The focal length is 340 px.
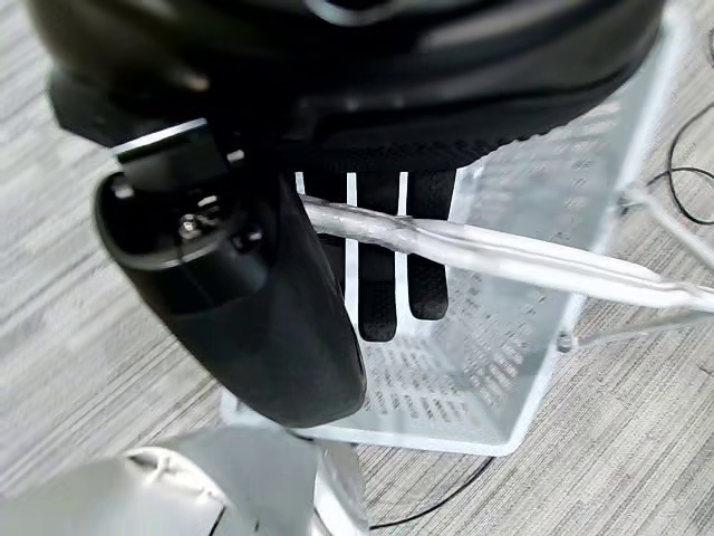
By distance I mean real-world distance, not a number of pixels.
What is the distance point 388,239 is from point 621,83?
0.206ft

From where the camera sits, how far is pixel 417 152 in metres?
0.062

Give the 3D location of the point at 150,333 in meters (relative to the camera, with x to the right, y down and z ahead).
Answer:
(-0.392, 0.105, 0.638)

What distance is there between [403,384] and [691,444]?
735mm

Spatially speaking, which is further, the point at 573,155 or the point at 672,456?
the point at 672,456

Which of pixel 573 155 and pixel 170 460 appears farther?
pixel 573 155

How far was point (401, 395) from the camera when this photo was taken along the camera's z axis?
31.9 cm

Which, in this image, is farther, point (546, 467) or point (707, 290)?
point (546, 467)

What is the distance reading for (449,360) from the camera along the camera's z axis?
1.276ft

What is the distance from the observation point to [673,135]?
0.781 metres

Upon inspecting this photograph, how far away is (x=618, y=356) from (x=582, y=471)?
23.6 cm

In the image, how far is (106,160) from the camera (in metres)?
0.700

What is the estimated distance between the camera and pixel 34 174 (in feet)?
2.248

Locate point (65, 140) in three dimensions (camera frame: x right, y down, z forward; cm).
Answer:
(-61.3, -28.9, 70.3)

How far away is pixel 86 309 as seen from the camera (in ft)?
2.100

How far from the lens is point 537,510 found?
61.6cm

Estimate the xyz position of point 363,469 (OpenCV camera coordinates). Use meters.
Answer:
(0.011, 0.345, 0.607)

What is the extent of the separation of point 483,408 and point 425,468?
1.250ft

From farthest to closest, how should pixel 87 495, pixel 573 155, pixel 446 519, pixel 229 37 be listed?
pixel 446 519 > pixel 573 155 > pixel 87 495 > pixel 229 37

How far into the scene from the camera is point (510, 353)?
0.986ft

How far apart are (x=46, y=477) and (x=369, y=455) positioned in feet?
1.864

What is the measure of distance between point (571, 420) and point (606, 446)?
82mm

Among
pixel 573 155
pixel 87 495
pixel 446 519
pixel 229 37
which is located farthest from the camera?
pixel 446 519
